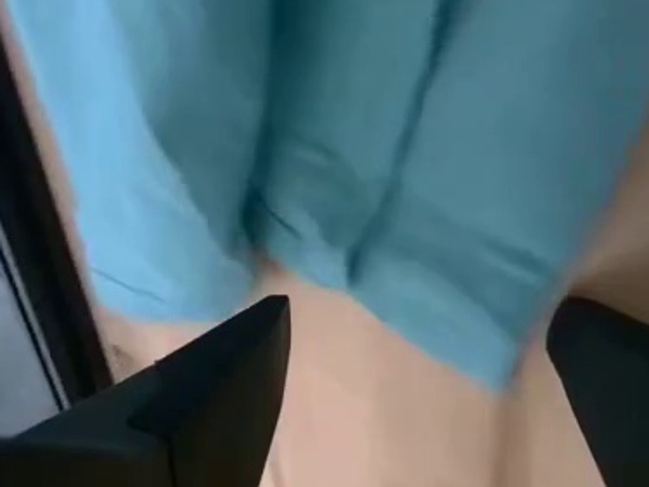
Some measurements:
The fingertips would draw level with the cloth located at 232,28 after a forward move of 0.7 inches.
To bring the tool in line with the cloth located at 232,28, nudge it left.
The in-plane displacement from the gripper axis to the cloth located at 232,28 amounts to 1.5 inches left and 2.1 inches up.
